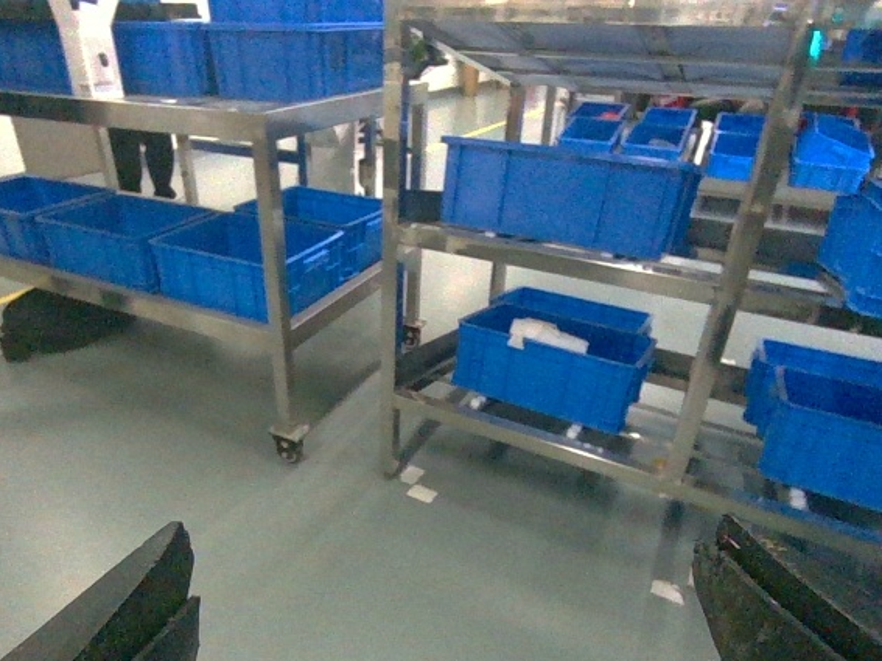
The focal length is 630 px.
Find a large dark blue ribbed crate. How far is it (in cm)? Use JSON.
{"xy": [610, 202], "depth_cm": 115.6}
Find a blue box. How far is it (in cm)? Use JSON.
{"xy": [590, 389], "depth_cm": 140.0}
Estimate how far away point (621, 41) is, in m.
1.099
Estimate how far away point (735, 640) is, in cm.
9.4
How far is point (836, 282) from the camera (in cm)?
108.5
